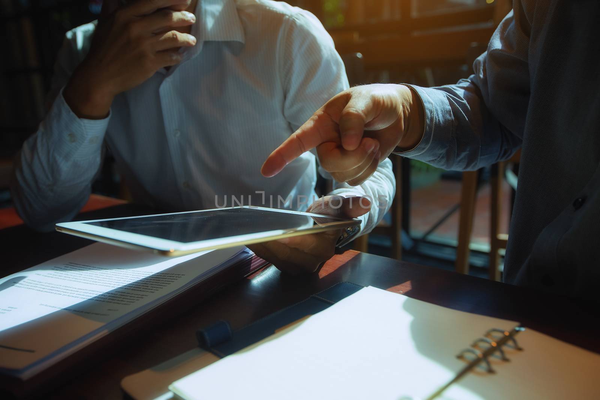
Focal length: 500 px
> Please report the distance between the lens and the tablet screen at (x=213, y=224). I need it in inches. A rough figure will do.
18in
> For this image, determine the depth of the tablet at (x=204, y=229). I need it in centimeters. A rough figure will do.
43cm
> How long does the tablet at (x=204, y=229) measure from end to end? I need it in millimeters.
265mm
